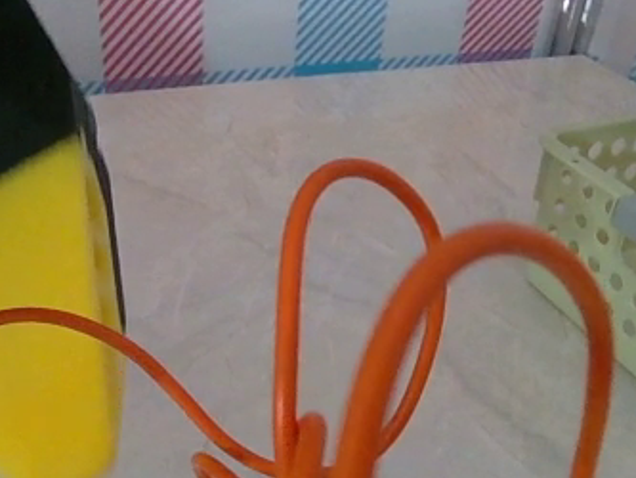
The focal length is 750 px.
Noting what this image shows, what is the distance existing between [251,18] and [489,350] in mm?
415

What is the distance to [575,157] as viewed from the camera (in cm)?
34.6

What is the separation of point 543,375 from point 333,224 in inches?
5.99

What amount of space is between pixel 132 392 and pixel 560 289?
0.21 metres

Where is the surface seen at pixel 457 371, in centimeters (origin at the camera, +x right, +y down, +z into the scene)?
(6.3, 6.0, 34.1)

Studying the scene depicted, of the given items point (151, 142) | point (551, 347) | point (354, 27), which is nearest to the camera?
point (551, 347)

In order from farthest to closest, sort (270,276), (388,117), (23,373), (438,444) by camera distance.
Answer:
(388,117), (270,276), (438,444), (23,373)

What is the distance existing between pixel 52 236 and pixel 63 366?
0.077ft

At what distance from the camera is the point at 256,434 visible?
299 mm

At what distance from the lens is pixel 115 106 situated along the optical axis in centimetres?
56.2

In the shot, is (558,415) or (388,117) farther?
(388,117)

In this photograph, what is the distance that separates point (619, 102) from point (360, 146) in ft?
0.82

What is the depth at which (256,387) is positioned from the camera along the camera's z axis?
1.056ft

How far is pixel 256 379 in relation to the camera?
327mm

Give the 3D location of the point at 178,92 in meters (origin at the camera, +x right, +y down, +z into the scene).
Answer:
(-0.110, -0.114, 0.591)

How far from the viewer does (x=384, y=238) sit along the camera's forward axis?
43.4 cm

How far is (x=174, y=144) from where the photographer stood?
0.52 m

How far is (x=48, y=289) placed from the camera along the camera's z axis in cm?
12.5

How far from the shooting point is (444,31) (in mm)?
745

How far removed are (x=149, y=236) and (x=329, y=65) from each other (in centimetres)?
35.6

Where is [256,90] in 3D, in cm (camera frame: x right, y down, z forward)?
(-5.0, -11.8, 60.7)

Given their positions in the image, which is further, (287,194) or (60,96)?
(287,194)

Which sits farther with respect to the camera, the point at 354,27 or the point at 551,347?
the point at 354,27
